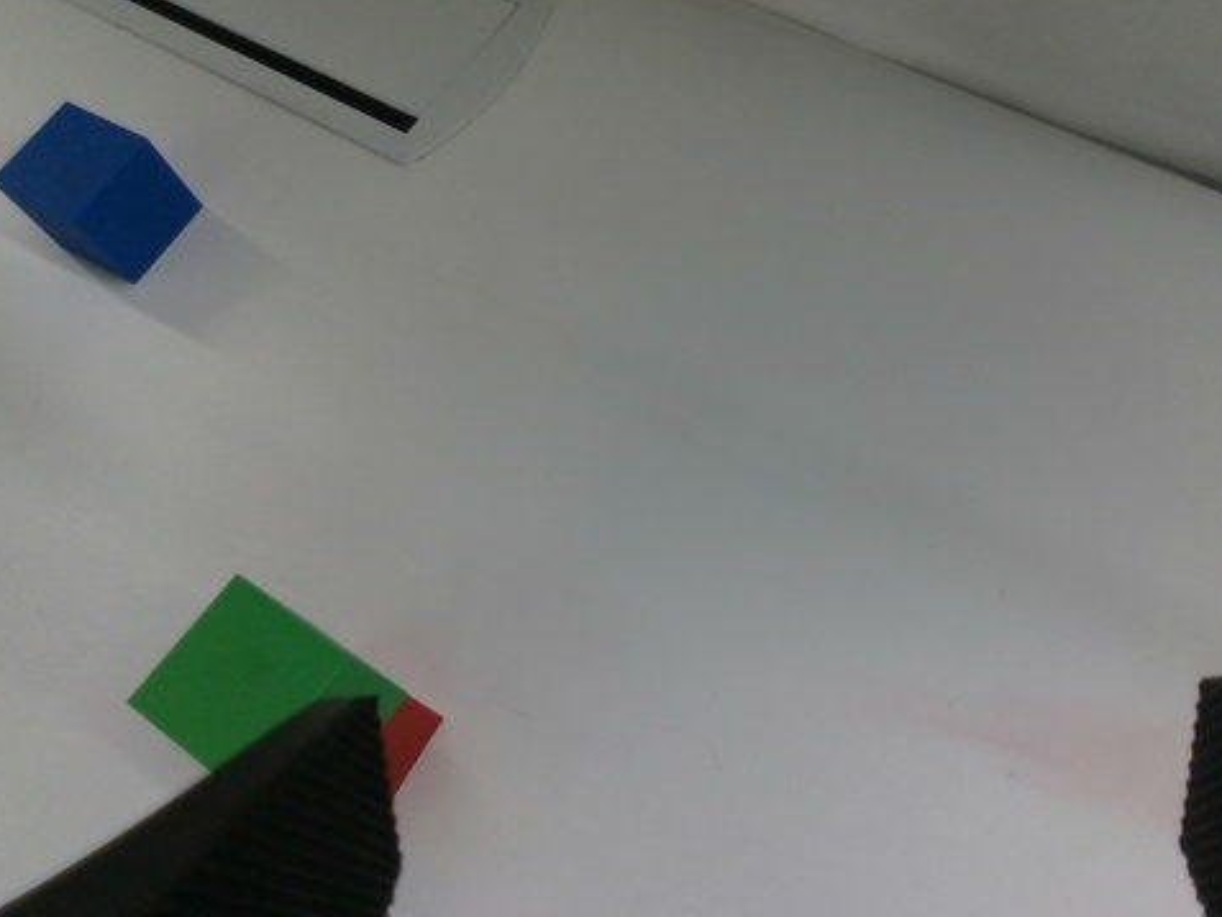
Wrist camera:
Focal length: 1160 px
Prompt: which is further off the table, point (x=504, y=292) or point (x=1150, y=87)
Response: point (x=1150, y=87)

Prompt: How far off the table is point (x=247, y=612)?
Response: about 2.8 inches

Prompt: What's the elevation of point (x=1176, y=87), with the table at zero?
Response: about 1.2 inches

